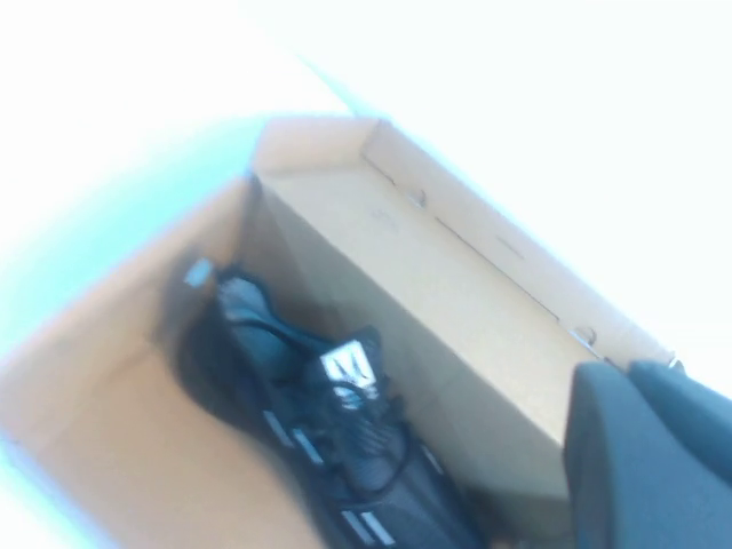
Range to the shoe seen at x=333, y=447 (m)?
about 0.43 m
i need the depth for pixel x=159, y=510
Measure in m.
about 0.45 m
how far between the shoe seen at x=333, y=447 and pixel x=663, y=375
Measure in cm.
about 34 cm
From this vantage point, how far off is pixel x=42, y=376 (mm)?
about 399 mm
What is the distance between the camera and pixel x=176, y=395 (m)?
about 0.50 m
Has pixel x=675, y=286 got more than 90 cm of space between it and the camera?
no
